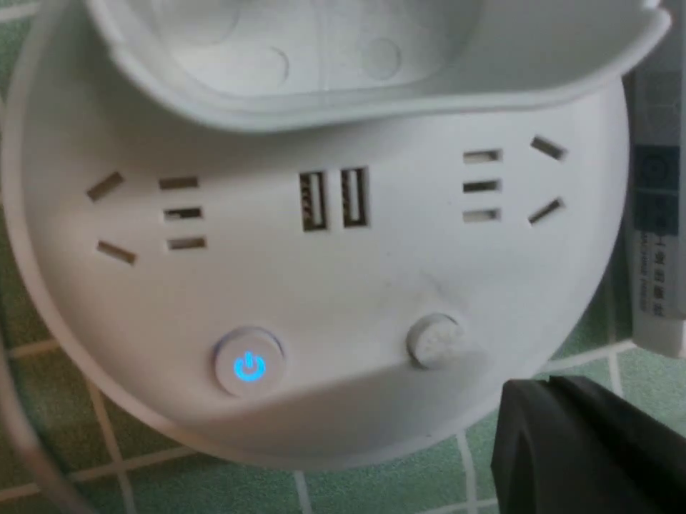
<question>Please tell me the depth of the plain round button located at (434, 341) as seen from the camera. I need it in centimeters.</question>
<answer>I'd estimate 14.4 centimeters.</answer>
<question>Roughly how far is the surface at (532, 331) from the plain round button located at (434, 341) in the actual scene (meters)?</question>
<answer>approx 0.025 meters</answer>
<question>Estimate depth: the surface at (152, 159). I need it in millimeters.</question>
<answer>I'd say 124 millimeters.</answer>
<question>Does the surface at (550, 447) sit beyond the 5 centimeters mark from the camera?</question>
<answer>yes</answer>
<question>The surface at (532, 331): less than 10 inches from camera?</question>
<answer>yes</answer>
